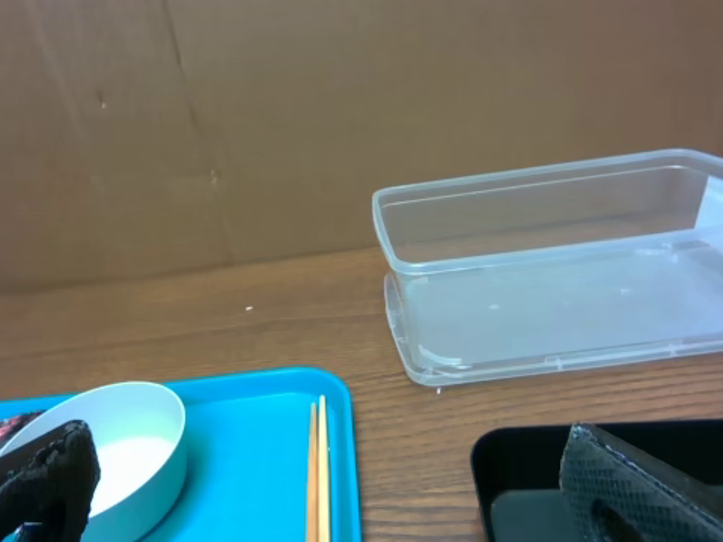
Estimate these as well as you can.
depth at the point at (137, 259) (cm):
63.0
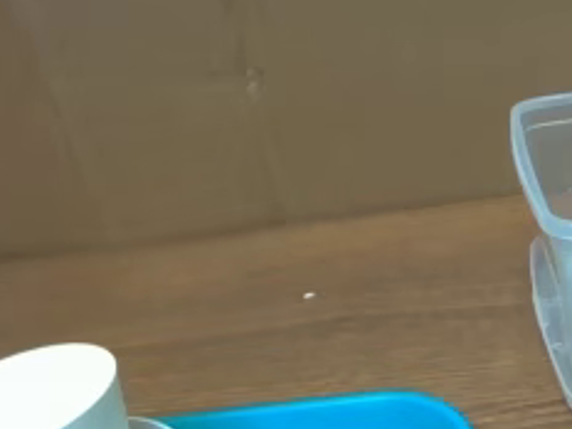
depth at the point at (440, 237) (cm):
57.4
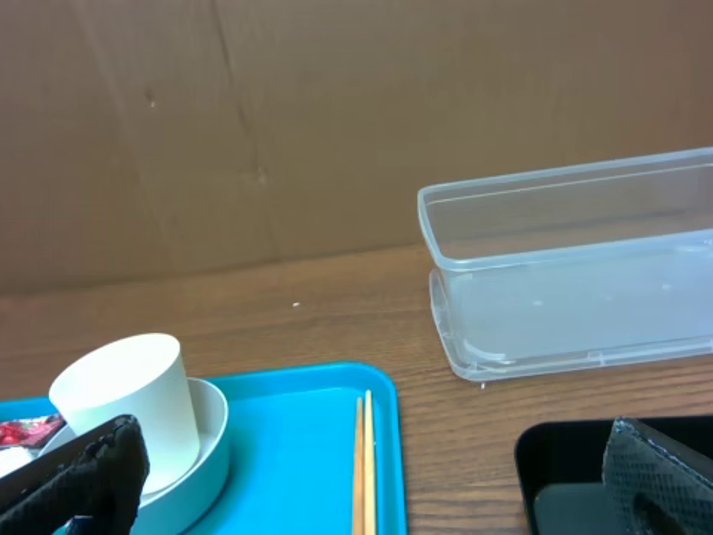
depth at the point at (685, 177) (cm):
46.6
